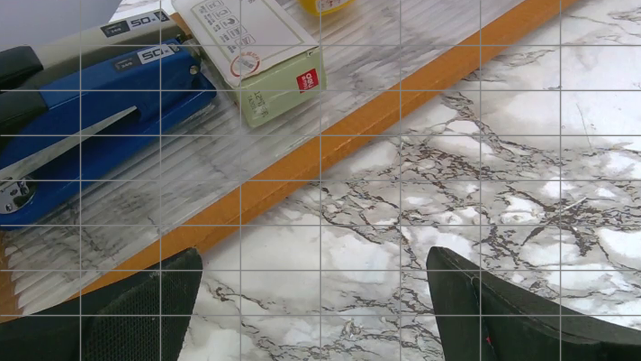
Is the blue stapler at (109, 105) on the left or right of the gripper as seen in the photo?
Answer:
Going by the photo, left.
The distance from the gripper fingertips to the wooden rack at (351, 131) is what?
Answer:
Something like 0.098 meters.
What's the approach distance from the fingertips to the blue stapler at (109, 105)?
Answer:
0.106 meters or so.
